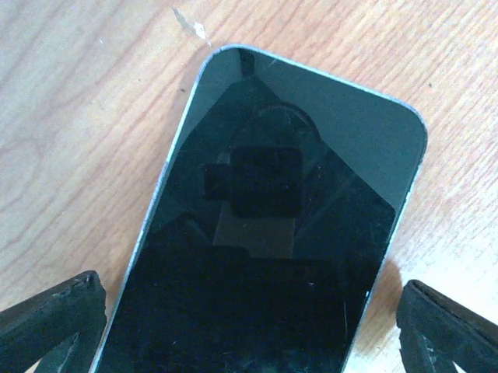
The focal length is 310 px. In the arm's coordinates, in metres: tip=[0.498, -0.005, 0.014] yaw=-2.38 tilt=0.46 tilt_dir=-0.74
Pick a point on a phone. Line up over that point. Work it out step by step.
Phone: at (284, 186)
Spot straight below the gripper: (253, 288)
Gap right in the image: about 0.010 m
Gap up in the image: about 0.032 m
Image right, in the arm's axes = (cos(yaw), sin(yaw)) = (cos(-2.38), sin(-2.38)) = (-0.724, -0.690)
Image up, in the arm's axes = (-sin(yaw), cos(yaw)) = (0.690, -0.724)
Move = gap right * image right + gap up * image up = 0.010 * (-0.724, -0.690) + 0.032 * (0.690, -0.724) = (0.015, -0.030) m
Target = tip + move = (0.498, -0.005) + (0.015, -0.030) = (0.513, -0.035) m
Length of the move = sqrt(0.015^2 + (-0.030)^2) = 0.034 m
Lined up before moving (within 0.02 m)? 0.034 >= 0.02, so no
